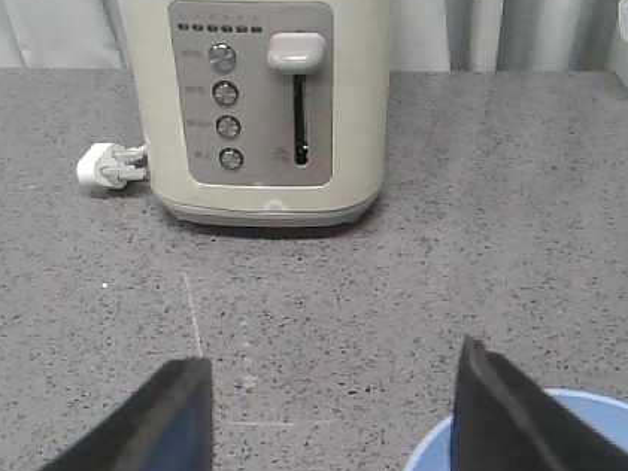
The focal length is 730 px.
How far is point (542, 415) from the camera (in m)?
0.09
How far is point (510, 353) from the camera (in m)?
0.39
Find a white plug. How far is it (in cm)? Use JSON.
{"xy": [109, 164], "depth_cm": 49.0}
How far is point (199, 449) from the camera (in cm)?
10.6
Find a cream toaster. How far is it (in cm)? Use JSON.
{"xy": [258, 8], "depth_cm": 36.6}
